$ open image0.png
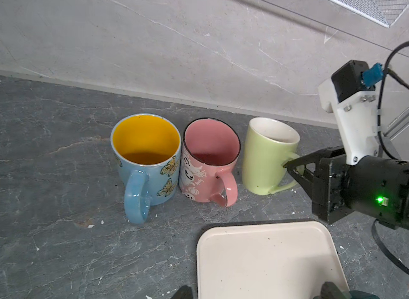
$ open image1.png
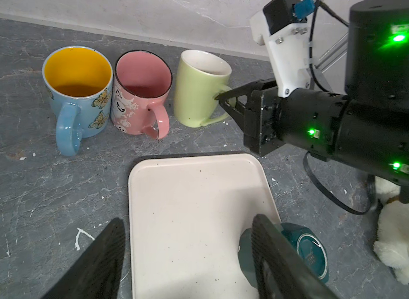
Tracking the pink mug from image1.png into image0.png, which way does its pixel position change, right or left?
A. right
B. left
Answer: A. right
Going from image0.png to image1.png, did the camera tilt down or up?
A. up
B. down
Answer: B. down
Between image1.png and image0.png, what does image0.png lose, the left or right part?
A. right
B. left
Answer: A. right
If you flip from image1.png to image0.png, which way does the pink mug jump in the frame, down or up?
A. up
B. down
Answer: B. down
